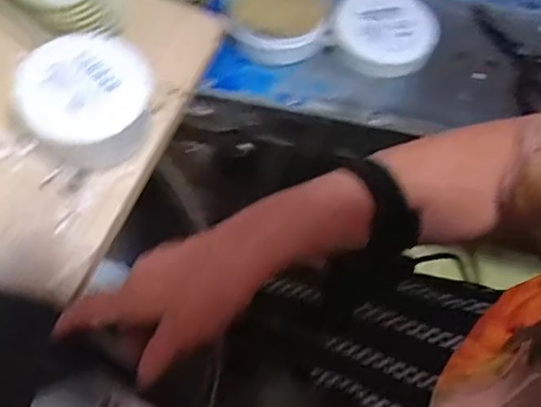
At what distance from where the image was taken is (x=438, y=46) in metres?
0.660

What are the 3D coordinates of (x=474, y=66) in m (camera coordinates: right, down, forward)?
(0.212, -0.142, 0.670)

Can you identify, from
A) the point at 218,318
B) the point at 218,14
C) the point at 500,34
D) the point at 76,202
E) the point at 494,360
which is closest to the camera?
the point at 494,360

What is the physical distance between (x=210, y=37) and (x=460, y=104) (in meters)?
0.260

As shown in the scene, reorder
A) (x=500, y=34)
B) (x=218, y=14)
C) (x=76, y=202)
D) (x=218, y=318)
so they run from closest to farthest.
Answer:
(x=218, y=318), (x=76, y=202), (x=218, y=14), (x=500, y=34)

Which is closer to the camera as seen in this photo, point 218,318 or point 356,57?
point 218,318

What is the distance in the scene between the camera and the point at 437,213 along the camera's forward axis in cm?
41.4

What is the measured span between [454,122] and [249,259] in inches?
13.32

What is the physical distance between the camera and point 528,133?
395 millimetres

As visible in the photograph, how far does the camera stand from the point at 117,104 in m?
0.562

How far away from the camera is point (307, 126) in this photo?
66.3 cm

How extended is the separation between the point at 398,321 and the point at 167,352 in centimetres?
22.6

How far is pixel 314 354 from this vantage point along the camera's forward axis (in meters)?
0.586

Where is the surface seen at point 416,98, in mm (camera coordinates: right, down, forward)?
(145, -104, 639)

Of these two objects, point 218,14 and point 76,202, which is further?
point 218,14

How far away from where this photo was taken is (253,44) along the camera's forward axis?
0.633 m

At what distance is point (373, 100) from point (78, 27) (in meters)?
0.288

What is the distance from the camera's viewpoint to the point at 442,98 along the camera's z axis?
2.107 feet

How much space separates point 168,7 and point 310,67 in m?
0.152

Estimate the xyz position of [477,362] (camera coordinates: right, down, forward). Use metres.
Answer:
(0.111, 0.085, 0.342)

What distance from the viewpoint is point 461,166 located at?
0.408 m

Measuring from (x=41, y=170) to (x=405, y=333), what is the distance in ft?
1.082

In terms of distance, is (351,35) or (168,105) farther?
(351,35)
